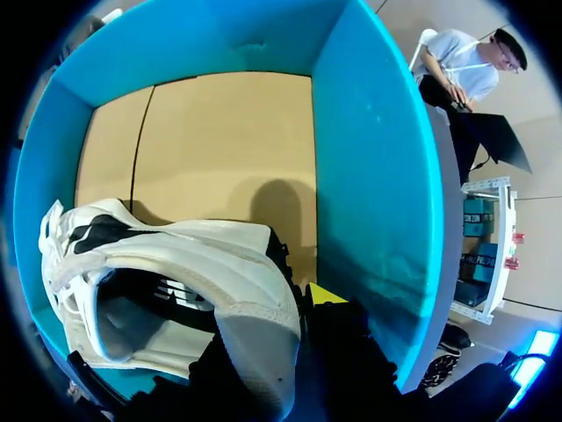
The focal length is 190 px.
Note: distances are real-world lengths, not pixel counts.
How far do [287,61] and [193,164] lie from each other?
0.158m

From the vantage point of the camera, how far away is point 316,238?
189 mm

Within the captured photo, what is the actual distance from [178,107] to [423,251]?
25.2 centimetres

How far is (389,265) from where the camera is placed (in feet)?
0.267

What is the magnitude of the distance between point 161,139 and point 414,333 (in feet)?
0.863

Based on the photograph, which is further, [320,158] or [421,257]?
[320,158]

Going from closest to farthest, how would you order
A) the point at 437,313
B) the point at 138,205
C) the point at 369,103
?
1. the point at 369,103
2. the point at 138,205
3. the point at 437,313

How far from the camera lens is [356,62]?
3.56 inches

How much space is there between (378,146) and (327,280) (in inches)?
4.80

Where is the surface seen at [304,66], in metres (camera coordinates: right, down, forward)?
(0.013, -0.180, 0.168)

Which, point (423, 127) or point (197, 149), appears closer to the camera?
point (423, 127)

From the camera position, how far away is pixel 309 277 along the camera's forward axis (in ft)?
0.612

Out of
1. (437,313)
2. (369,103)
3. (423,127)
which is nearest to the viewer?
(423,127)

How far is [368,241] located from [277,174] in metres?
0.114

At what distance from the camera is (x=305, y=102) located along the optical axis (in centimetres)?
18.6

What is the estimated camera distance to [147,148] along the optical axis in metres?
0.150

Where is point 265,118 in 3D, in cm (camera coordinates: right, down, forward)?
(-3.0, -10.5, 17.7)

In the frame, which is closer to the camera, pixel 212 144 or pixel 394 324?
pixel 394 324

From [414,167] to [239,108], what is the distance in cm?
18.2

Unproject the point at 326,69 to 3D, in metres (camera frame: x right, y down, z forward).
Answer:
(0.033, -0.147, 0.141)

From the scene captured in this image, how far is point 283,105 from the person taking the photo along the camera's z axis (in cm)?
18.1

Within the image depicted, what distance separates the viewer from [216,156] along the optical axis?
16.8 centimetres

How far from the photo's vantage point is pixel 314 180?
0.616 feet
